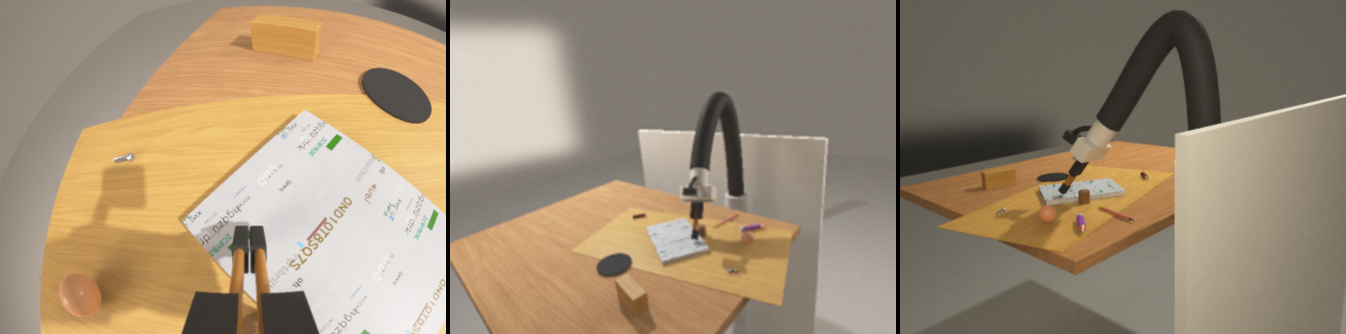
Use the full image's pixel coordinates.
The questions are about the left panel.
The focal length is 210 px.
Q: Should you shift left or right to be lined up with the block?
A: Looks like right.
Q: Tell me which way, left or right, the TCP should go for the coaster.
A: I'm going with right.
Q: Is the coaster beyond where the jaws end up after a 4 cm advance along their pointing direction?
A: Yes
